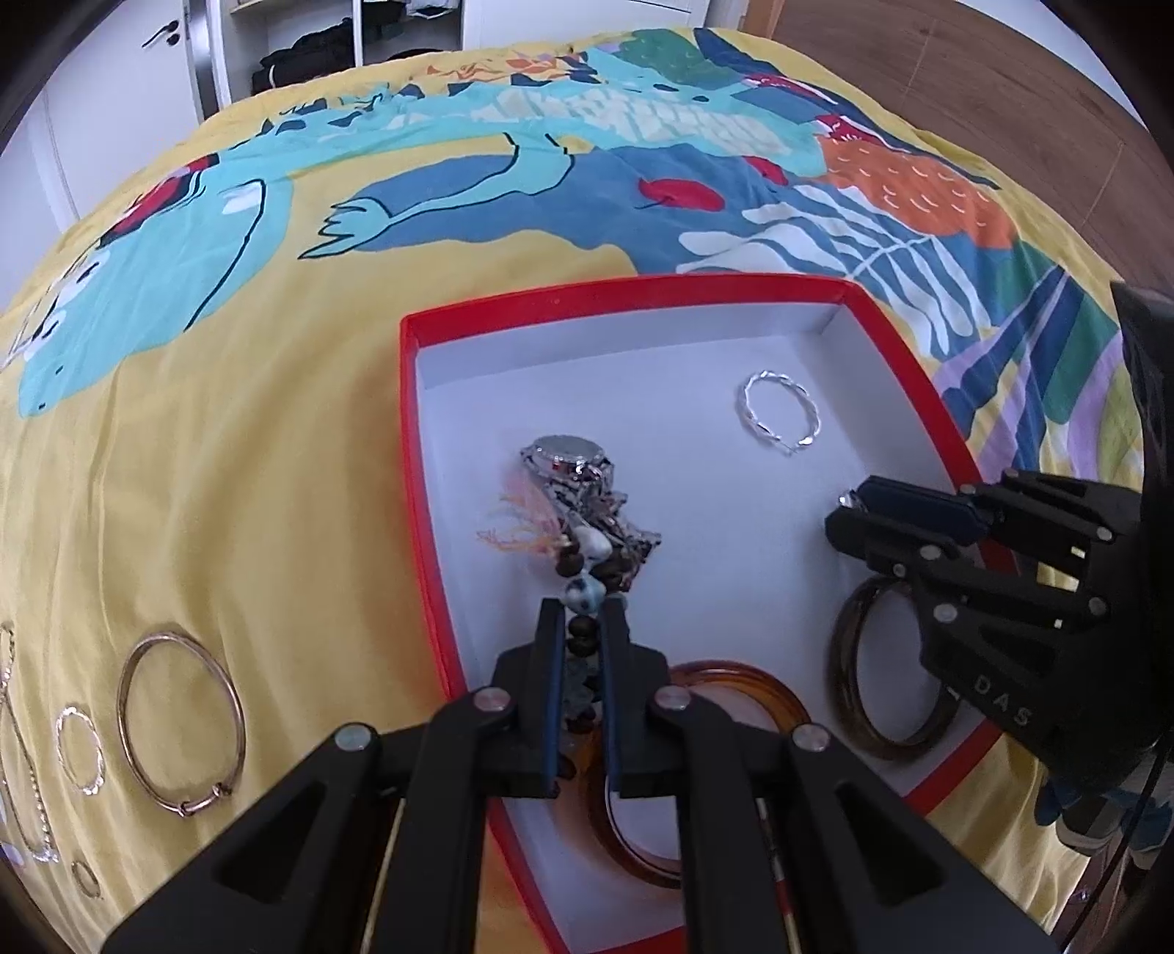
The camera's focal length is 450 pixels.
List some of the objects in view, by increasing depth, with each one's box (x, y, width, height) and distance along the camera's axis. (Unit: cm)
brown bangle: [581, 660, 229, 229], 11.9 cm
brown bangle: [828, 576, 132, 186], 13.2 cm
silver wristwatch: [521, 435, 140, 156], 14.3 cm
red and white box: [401, 274, 597, 680], 17.2 cm

